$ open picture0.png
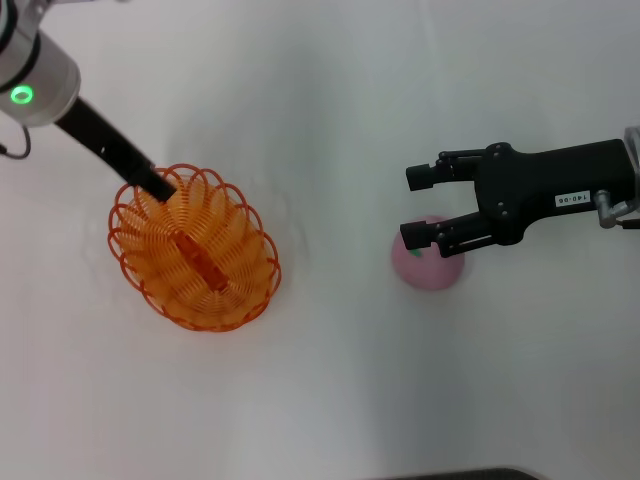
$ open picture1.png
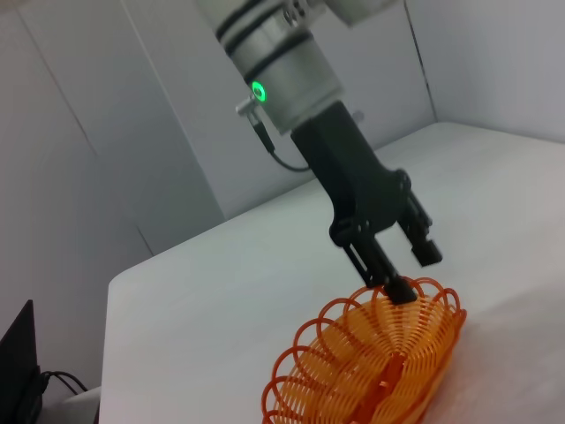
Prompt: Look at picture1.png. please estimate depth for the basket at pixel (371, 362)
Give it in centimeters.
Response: 41.9 cm

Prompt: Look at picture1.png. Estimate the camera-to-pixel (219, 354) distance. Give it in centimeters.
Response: 51.9 cm

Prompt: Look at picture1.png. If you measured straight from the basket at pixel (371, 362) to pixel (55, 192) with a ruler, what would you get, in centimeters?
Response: 92.4 cm

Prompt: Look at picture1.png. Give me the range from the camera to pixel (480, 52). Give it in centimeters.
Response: 72.6 cm

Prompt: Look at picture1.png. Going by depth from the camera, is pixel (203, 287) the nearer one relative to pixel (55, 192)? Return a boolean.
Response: True

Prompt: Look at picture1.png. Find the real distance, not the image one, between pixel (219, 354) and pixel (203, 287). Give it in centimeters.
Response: 16.2 cm

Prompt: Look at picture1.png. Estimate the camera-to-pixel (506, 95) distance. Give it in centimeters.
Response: 71.6 cm

